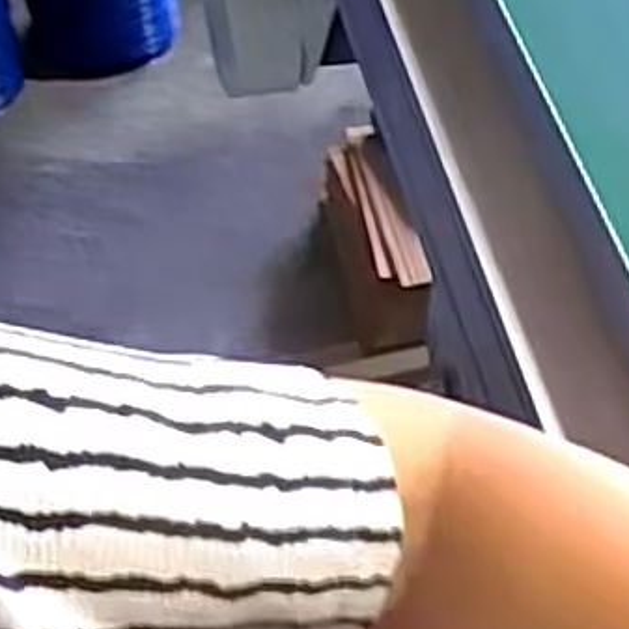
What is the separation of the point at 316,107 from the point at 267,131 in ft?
0.206

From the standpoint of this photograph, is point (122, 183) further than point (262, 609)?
Yes

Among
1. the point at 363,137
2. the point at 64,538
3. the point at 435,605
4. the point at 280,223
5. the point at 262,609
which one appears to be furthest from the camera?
the point at 280,223

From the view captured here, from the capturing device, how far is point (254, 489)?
0.954 ft

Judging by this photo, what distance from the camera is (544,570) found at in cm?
29.7

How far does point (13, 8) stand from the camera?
154.0 centimetres

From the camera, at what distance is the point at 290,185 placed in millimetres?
1402

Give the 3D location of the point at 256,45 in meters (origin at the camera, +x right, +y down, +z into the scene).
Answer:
(-0.044, -0.203, 0.929)

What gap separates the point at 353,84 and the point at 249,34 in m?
0.483

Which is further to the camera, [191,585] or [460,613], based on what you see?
[460,613]

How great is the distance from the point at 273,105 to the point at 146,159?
16.2cm

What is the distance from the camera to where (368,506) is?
0.312 metres

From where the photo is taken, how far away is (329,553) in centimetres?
30.3

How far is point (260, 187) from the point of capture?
141.7cm

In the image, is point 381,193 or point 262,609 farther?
point 381,193

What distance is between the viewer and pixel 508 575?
11.97 inches

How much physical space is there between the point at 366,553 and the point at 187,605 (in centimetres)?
5.2

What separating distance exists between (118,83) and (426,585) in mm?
1277

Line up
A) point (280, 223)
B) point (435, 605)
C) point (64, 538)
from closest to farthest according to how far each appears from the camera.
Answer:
point (64, 538)
point (435, 605)
point (280, 223)

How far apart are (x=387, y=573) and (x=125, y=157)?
3.891 ft

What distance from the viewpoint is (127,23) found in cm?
147.8

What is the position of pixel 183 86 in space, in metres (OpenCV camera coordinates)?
(-0.156, -0.273, 1.480)

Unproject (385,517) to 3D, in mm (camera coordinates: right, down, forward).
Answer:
(18, 52, 314)
